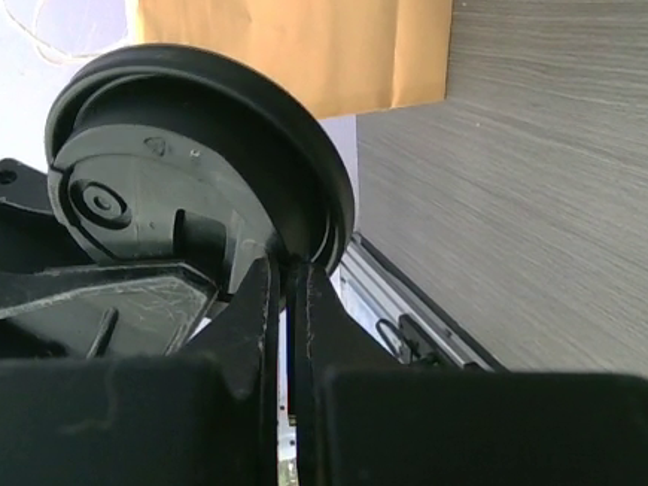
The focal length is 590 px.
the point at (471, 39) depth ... 48 cm.
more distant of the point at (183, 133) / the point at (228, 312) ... The point at (183, 133).
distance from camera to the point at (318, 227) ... 15 cm.
